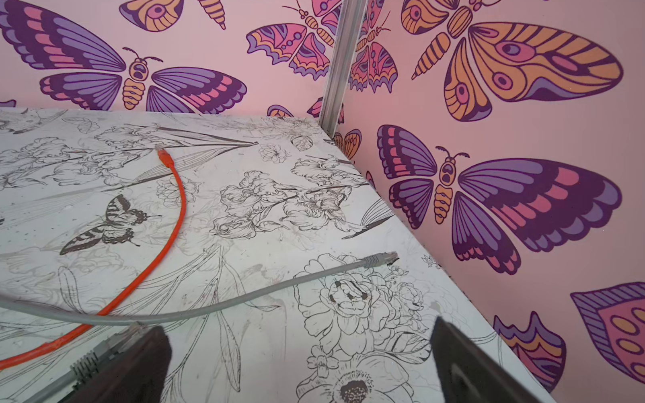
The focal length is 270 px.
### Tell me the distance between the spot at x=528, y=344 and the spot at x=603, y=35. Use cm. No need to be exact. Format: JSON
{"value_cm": 29}

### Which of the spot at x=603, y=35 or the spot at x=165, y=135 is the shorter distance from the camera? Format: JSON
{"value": "spot at x=603, y=35"}

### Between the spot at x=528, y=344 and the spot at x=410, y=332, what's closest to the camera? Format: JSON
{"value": "spot at x=410, y=332"}

